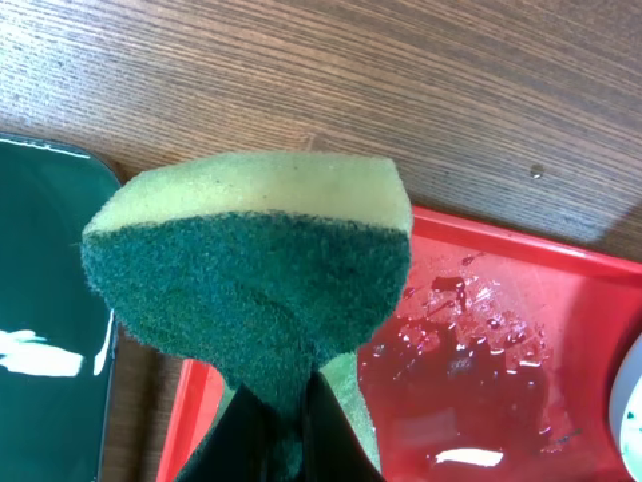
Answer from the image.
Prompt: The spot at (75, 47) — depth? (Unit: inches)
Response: 6.5

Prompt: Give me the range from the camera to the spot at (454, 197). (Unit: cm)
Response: 21.9

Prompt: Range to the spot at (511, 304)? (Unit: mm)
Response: 240

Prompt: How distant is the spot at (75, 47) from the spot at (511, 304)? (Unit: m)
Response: 0.241

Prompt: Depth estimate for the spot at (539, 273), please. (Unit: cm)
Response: 23.9

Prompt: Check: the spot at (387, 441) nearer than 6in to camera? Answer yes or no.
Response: no

